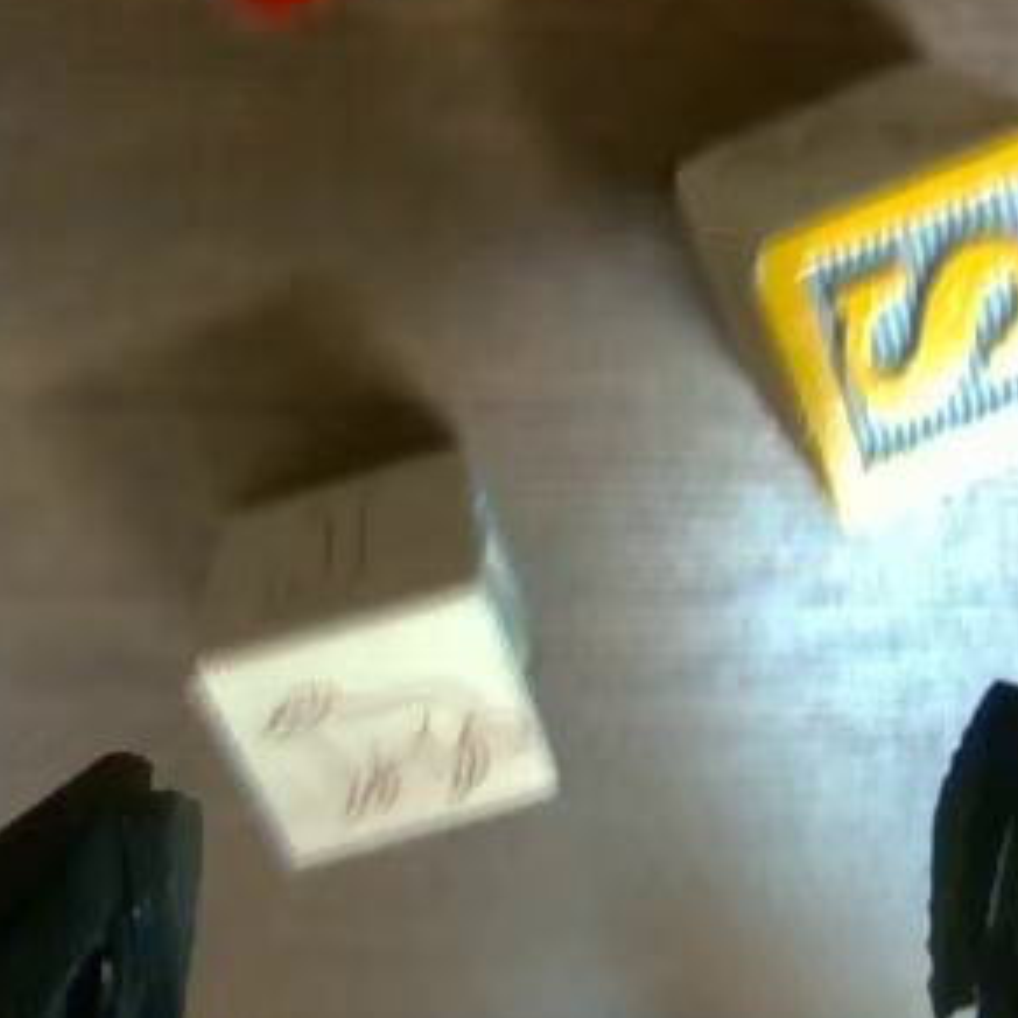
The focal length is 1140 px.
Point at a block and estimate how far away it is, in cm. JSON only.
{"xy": [900, 215], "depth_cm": 9.7}
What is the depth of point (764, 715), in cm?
16.1
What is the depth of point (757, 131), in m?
0.121
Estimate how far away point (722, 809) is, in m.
0.169
